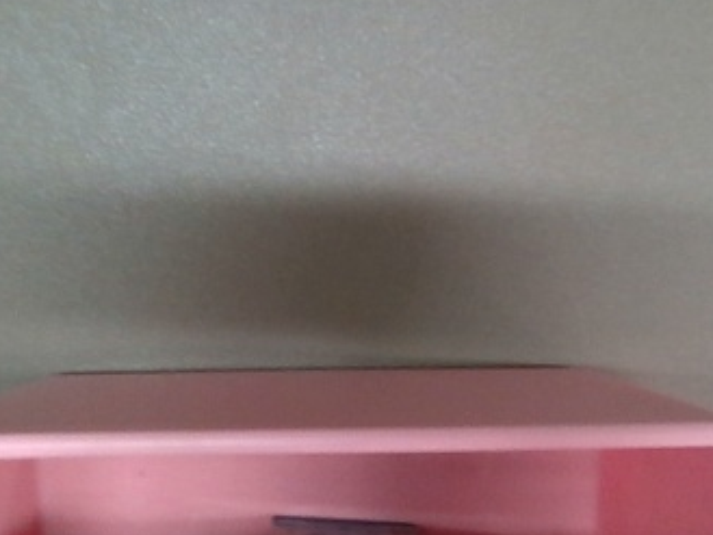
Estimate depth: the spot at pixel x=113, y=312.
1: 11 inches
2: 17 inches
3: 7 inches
3
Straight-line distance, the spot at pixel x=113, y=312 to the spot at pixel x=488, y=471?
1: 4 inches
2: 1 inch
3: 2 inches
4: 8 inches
1
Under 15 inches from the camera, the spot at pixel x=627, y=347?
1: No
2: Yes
2
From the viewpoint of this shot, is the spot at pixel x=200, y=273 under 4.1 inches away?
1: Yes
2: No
2
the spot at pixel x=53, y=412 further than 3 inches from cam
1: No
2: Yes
2
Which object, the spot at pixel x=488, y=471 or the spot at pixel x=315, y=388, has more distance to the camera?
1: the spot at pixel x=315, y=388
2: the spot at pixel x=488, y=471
2
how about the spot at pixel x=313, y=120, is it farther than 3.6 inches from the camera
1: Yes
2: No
1
